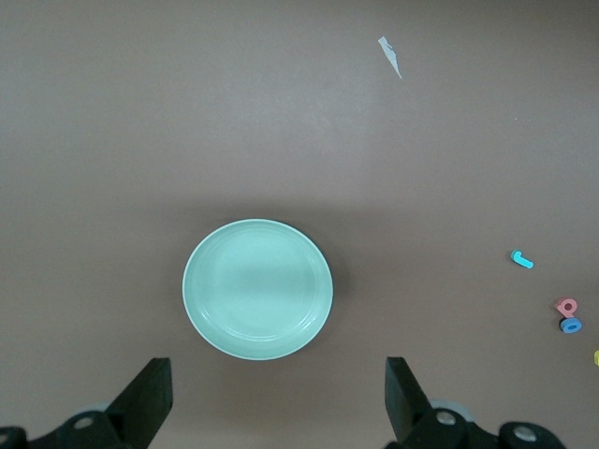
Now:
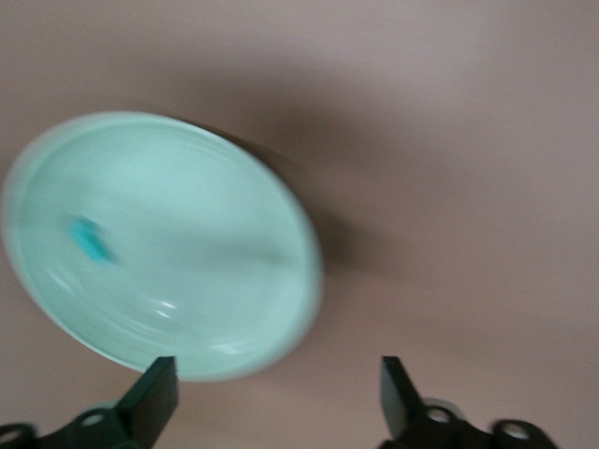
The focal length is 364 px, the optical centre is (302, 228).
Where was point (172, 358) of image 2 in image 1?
on the gripper
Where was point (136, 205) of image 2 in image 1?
[236, 266]
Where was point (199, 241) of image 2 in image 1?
[269, 275]
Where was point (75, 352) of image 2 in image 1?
[213, 369]
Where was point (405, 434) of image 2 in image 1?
on the gripper
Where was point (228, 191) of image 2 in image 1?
[277, 245]
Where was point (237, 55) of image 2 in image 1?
[266, 187]
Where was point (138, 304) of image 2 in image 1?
[245, 322]
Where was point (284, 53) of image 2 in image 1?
[285, 180]
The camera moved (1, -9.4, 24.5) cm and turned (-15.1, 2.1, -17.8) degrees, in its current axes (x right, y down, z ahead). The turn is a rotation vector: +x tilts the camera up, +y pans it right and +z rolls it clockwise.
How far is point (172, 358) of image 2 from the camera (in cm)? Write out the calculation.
Match in image 1: it moves with the camera, so can't triangulate
Estimated depth ≈ 14.9 cm
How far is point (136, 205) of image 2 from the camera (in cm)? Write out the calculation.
Match in image 1: (236, 266)
Lens distortion: small
With the camera's turn undone = (236, 266) rotated by (15.1, -2.1, 17.8) degrees = (228, 146)
Parallax in x = 228 − 136 = 92 px
Pixels from centre = 228 − 302 = -74 px
Depth = (focal length × move right − pixels from centre × move ahead) / parallax = (364 × 1 − (-74) × 24.5) / 92 = (364 − (-1813)) / 92 = 2177 / 92 = 23.7 cm
